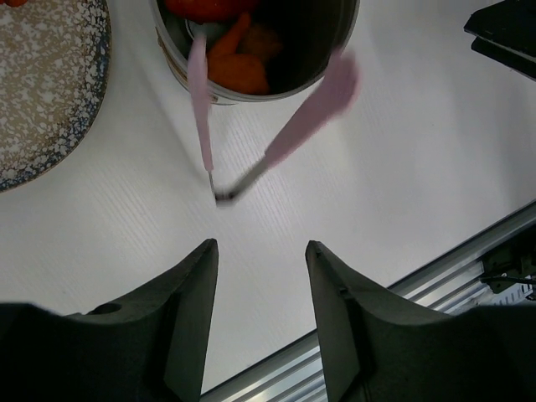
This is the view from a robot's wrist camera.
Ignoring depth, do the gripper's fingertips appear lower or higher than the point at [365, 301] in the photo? In the photo, the gripper's fingertips appear higher than the point at [365, 301].
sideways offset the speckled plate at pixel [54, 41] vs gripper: Around 170 mm to the left.
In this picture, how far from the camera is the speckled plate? I'd say 257 mm.
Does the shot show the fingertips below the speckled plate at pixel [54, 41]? Yes.
